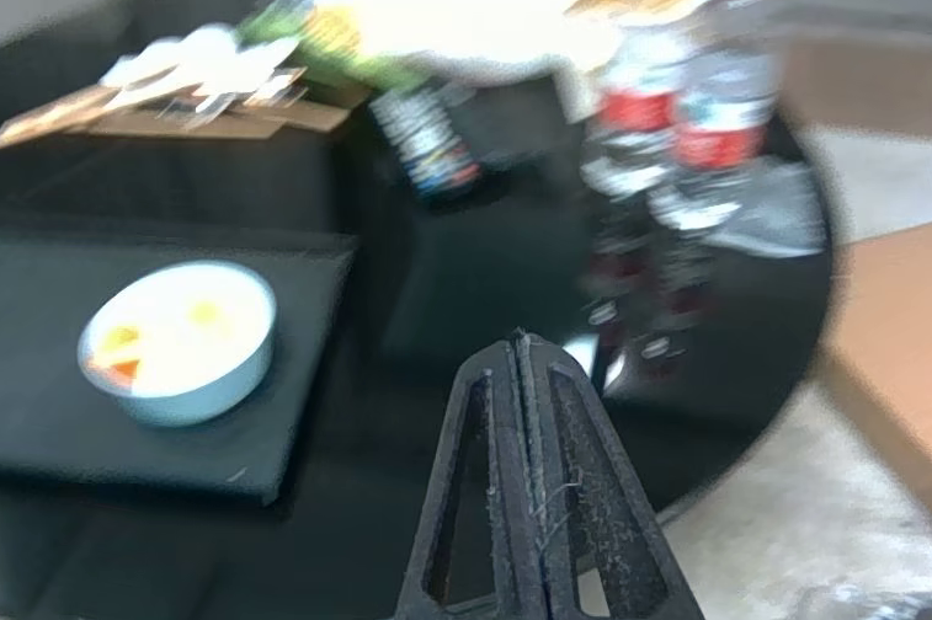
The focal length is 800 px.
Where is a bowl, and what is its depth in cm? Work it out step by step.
Position in the image: (175, 341)
Edge pixels: (120, 405), (253, 272)
Span in the image = √((253 − 120)² + (405 − 272)²) = 188 px
True span ≈ 13.2 cm
Depth = focal length × true span ÷ span in the image = 800 × 13.2 ÷ 188 = 56.2 cm
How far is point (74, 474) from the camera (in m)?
0.50
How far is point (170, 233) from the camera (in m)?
0.67
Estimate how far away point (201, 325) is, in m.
0.57
